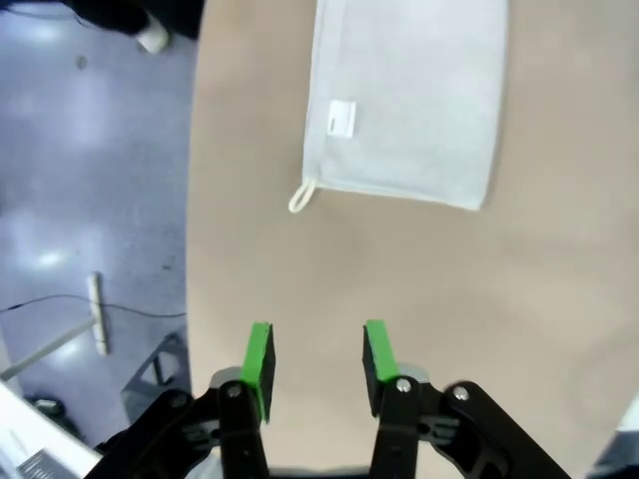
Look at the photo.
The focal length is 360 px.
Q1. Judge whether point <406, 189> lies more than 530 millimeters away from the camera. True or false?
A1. False

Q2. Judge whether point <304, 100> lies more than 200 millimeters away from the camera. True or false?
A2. True

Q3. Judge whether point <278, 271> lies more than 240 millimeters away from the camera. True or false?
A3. True

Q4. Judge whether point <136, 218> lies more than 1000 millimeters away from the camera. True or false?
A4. True

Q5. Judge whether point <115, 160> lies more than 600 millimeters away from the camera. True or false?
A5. True

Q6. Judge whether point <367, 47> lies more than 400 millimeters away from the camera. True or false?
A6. False

